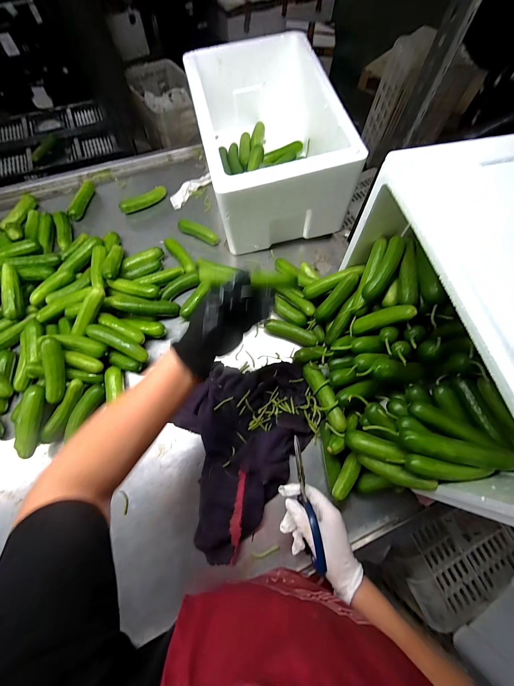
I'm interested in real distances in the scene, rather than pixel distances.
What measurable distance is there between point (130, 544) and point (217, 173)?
675 mm

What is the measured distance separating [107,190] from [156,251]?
11.66 inches

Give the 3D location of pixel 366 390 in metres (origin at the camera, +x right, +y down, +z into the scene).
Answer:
(0.190, 0.083, 0.451)

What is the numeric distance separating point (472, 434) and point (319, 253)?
494 millimetres

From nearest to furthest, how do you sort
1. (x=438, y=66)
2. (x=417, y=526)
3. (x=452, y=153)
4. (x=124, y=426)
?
(x=124, y=426), (x=452, y=153), (x=438, y=66), (x=417, y=526)

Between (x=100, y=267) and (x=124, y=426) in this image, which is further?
(x=100, y=267)

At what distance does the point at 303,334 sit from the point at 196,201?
49.5 cm

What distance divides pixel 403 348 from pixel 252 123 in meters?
0.769

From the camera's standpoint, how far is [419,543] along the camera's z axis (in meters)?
0.629

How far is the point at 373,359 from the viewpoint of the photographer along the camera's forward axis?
436 mm

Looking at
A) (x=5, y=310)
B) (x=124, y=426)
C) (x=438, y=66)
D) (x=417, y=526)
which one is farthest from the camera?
(x=417, y=526)

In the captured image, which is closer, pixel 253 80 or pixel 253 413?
pixel 253 413

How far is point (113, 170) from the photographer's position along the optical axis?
75.7 cm

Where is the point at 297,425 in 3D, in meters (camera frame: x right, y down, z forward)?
(0.075, 0.152, 0.478)

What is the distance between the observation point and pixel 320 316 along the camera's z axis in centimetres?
53.1

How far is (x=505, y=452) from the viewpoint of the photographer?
1.064ft

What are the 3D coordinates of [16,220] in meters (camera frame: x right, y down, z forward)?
(-0.621, -0.315, 0.671)

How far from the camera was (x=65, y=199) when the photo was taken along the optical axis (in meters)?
0.742

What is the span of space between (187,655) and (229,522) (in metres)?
0.253

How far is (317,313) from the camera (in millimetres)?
533

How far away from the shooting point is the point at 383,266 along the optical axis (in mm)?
437

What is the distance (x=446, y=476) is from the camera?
0.355 meters

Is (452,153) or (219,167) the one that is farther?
(219,167)
